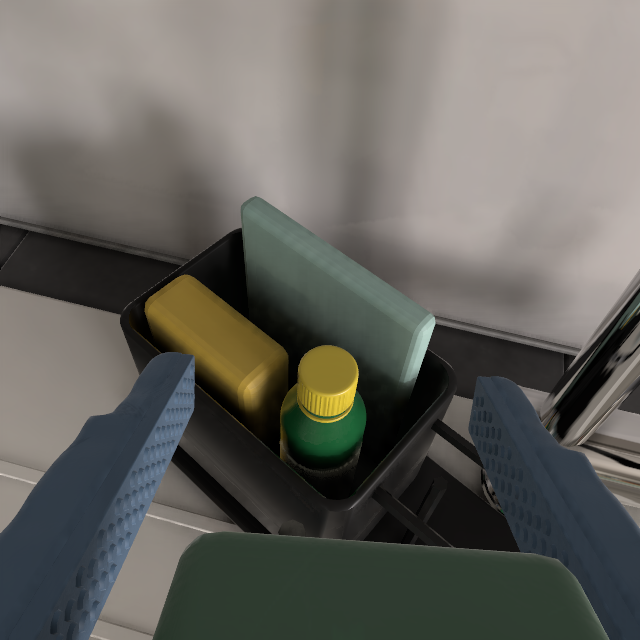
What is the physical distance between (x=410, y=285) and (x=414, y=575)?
0.358 m

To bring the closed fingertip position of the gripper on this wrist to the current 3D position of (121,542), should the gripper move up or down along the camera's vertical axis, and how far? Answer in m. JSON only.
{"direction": "down", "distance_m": 0.019}

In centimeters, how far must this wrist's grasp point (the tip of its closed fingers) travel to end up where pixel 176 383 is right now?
4.4

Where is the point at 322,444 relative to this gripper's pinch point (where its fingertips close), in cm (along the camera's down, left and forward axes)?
(2.8, 0.3, 6.7)

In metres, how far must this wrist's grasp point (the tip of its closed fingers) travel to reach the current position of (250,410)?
0.098

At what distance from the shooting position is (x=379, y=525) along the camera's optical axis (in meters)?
0.320

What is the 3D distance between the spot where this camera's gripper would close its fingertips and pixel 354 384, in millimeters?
50

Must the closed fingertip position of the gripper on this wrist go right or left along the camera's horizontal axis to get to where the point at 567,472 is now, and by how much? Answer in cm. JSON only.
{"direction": "right", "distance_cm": 4.5}

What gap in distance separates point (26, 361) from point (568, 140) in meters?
0.330

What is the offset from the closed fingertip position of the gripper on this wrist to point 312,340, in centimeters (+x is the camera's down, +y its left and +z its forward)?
(-1.0, 0.7, 12.6)

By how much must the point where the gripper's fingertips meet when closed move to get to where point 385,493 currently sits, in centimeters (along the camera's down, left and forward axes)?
(4.7, -2.2, 6.9)

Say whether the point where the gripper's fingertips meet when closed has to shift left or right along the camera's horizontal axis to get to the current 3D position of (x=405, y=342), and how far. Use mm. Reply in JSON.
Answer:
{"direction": "right", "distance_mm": 30}

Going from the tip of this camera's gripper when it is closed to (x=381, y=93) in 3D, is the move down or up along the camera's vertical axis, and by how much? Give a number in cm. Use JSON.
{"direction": "up", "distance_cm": 12.9}

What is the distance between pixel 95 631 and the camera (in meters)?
0.289

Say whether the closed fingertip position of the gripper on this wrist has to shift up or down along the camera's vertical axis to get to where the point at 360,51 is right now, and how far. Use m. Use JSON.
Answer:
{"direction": "up", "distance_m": 0.143}

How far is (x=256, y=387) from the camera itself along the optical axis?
0.246 metres

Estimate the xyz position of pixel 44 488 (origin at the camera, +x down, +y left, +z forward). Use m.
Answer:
(0.028, 0.047, 0.103)

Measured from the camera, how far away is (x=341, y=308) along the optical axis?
257 millimetres

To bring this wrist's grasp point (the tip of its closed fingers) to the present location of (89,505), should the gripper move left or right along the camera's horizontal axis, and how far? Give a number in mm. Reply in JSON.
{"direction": "left", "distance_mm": 42}

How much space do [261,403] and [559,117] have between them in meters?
0.188
